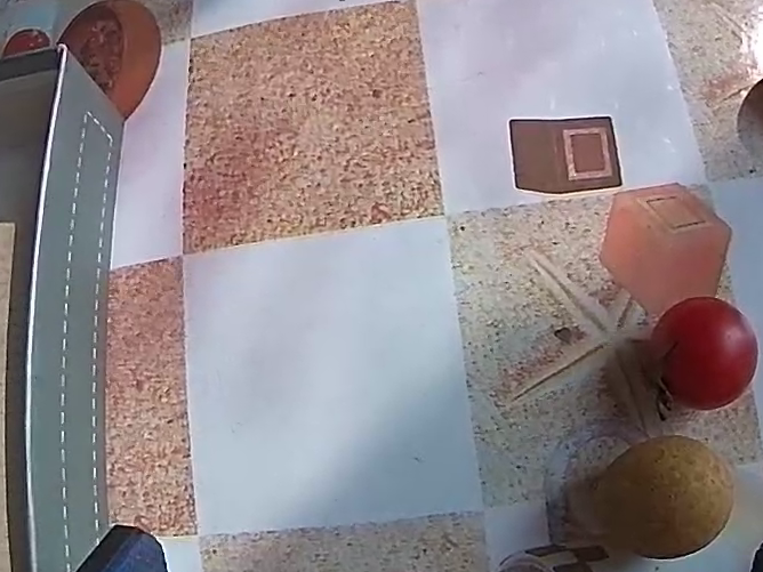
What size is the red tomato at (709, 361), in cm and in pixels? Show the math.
Physical size ≈ 2.3 cm
Opposite edges: (686, 299), (726, 405)
Size in the image = √((726 - 686)² + (405 - 299)²) = 113 px
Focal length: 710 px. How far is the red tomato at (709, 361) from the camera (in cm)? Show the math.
Depth = focal length × physical size / size in the image = 710 × 2.3 / 113 = 14.5 cm
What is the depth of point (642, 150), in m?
0.162
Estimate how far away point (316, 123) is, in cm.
16.7
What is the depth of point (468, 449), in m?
0.148
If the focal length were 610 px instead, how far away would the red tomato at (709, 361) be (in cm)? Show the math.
Depth = focal length × physical size / size in the image = 610 × 2.3 / 113 = 12.4 cm
